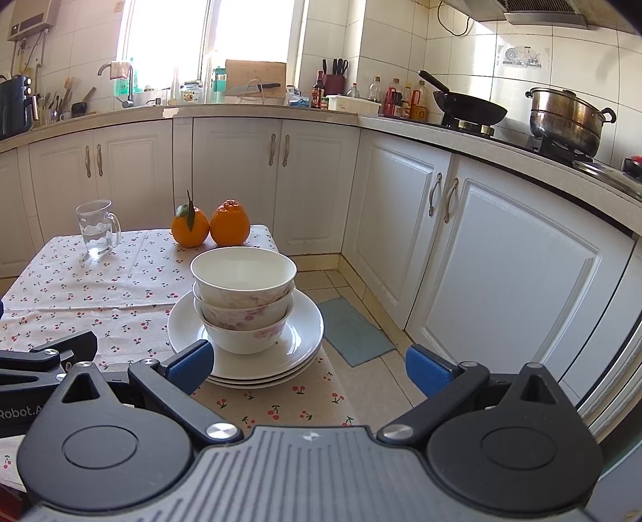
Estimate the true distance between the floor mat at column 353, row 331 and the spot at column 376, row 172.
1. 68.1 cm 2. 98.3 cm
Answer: 1
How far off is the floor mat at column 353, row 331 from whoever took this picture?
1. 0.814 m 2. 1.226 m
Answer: 2
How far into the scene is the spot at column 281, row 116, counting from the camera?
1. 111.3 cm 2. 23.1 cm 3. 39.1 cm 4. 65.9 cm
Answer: 1
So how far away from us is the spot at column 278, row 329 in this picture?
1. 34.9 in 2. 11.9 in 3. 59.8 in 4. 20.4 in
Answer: 2
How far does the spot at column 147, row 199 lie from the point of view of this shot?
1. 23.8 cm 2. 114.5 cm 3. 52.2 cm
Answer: 2
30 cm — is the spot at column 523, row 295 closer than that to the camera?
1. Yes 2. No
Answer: 2
